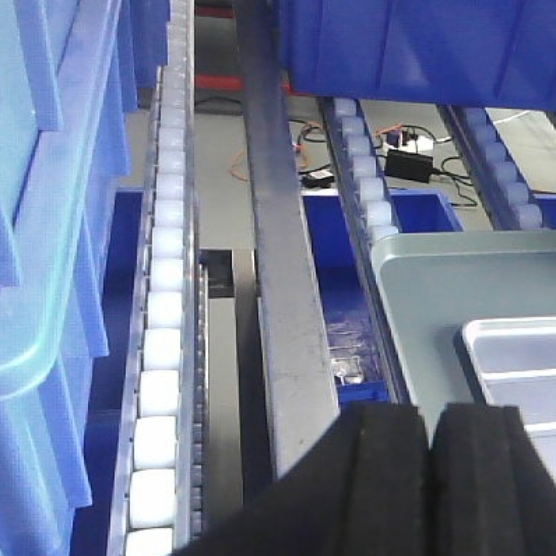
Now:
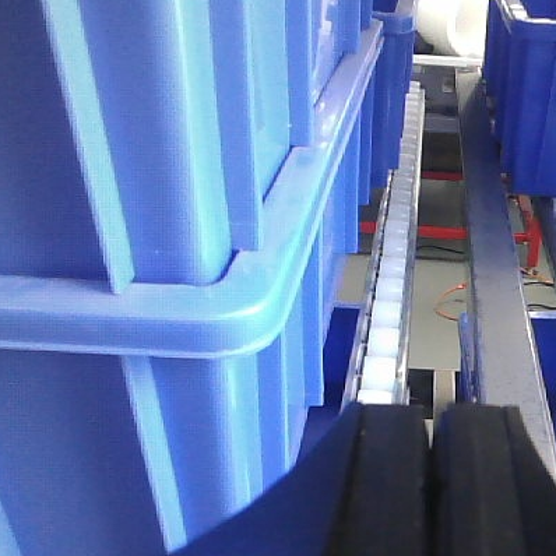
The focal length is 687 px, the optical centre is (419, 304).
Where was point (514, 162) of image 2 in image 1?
[292, 64]
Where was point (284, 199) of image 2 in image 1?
[38, 212]
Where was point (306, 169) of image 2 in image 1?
[62, 162]
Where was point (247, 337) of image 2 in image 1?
[21, 381]
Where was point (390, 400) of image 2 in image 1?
[179, 338]
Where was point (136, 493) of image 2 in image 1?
out of view
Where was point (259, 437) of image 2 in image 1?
[46, 430]
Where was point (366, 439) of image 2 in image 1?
on the gripper
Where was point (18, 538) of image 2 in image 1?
out of view
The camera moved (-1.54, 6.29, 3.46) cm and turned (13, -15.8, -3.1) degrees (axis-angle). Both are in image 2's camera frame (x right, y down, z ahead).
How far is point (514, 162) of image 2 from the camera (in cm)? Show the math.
Match in image 1: (292, 64)
Lens distortion: small
With the camera's turn undone = (292, 64) rotated by (-13, 15.8, 3.1) degrees = (494, 230)
Parallax in y = 230 - 162 = 68 px
Pixels from centre = 230 - 304 = -74 px
Depth = (focal length * move down - pixels from centre * move ahead) / parallax = (687 * 6.29 - (-74) * 3.46) / 68 = (4321.23 - (-256.04)) / 68 = 4577.27 / 68 = 67.3 cm
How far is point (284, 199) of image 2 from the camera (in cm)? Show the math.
Match in image 1: (38, 212)
Lens distortion: small
With the camera's turn undone = (38, 212) rotated by (-13, 15.8, 3.1) degrees = (261, 357)
Parallax in y = 357 - 199 = 158 px
Pixels from centre = 357 - 304 = 53 px
Depth = (focal length * move down - pixels from centre * move ahead) / parallax = (687 * 6.29 - 53 * 3.46) / 158 = (4321.23 - 183.38) / 158 = 4137.85 / 158 = 26.2 cm
